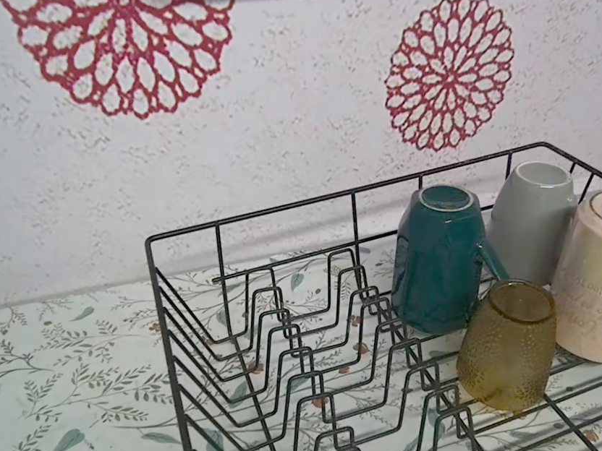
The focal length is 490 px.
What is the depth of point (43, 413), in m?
0.43
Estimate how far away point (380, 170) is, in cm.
61.4
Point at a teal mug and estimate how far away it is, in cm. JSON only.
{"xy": [438, 270], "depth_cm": 42.0}
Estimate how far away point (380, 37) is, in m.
0.53
